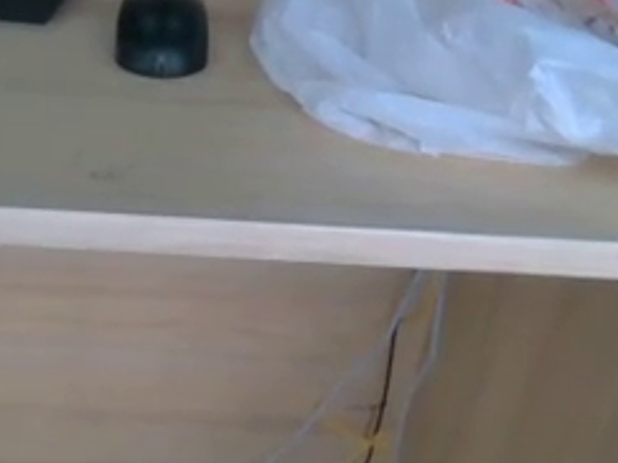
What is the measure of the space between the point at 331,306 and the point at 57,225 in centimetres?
68.4

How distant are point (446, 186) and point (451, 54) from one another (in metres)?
0.061

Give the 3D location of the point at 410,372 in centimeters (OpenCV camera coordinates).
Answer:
(12.5, 17.6, 103.4)

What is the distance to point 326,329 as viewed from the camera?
3.351ft

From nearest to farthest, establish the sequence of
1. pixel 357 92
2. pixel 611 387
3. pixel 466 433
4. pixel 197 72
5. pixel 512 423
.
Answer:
pixel 357 92 → pixel 197 72 → pixel 611 387 → pixel 512 423 → pixel 466 433

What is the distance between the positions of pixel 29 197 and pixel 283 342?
27.99 inches

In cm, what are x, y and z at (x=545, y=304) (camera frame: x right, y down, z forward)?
(19.6, 6.2, 70.9)

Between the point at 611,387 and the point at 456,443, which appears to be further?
the point at 456,443

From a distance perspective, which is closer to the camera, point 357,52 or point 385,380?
point 357,52

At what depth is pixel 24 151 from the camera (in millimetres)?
375

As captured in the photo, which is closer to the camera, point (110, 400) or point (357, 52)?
point (357, 52)

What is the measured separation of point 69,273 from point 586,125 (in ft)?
2.297

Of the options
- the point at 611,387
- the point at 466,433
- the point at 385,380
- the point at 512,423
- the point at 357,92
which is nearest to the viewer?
the point at 357,92

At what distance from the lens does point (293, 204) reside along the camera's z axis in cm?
36.3

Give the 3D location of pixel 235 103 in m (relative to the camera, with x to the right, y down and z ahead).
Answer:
(-0.038, -0.065, 0.441)

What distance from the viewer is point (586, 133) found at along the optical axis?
1.245 ft

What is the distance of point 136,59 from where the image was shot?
0.455 m

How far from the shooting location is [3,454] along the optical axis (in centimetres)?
110.8

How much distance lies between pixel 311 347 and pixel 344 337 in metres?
0.043

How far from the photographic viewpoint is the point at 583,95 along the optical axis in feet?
1.197

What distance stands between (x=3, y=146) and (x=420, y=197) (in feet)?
0.621

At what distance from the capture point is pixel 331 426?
1104 millimetres

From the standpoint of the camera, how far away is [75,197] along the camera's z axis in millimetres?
348
